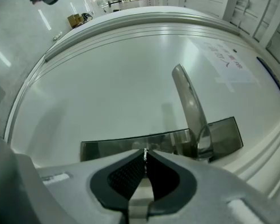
Tell me how far into the scene point (114,64) sits, measured from the camera. Measure in inches.
Answer:
Point (114,64) sits about 9.9 inches away.
Need to know the nearer one: the lock plate seen at (112,146) or the handle seen at (190,103).
Answer:
The handle is nearer the lens.
Which of point (134,161) and point (140,109) is at the greater distance from the camera?
Answer:
It's point (140,109).
Compute the depth of point (150,96) in camera coordinates. Measure in inches.
Answer:
7.1 inches.
Find the depth of point (198,91). Measure in inches.
Answer:
Roughly 6.5 inches.
Depth estimate for point (148,94), please. Measure in inches.
Answer:
The camera is 7.2 inches from point (148,94).
How far into the scene is point (153,84), counting from the camera? Measure in inches.
Answer:
The depth is 7.6 inches.
In the actual world, the lock plate seen at (112,146) is how far from the handle seen at (190,103)? Measure in inches.
Answer:
5.6 inches
